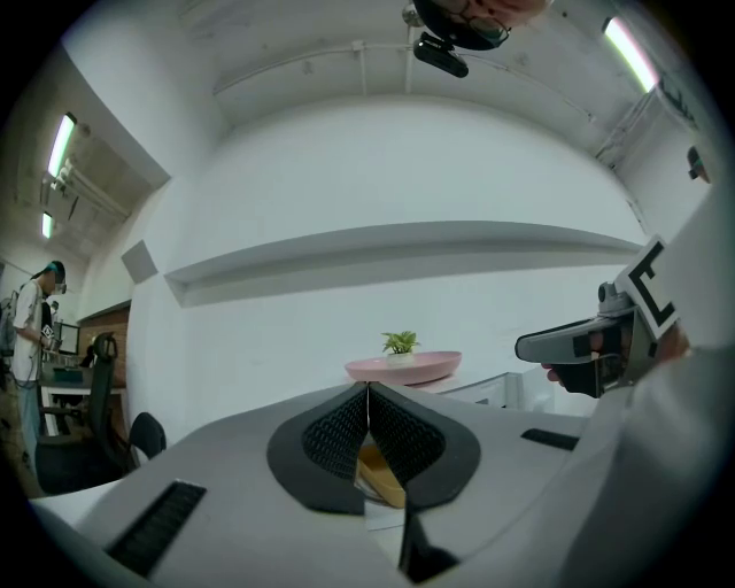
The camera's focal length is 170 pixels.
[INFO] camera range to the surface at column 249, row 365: 64.0 centimeters.
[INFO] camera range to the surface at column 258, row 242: 60.6 centimeters.
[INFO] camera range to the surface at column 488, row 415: 5.2 centimeters.
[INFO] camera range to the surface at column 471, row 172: 65.0 centimeters.
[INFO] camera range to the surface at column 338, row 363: 63.0 centimeters.
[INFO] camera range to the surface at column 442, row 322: 64.8 centimeters.
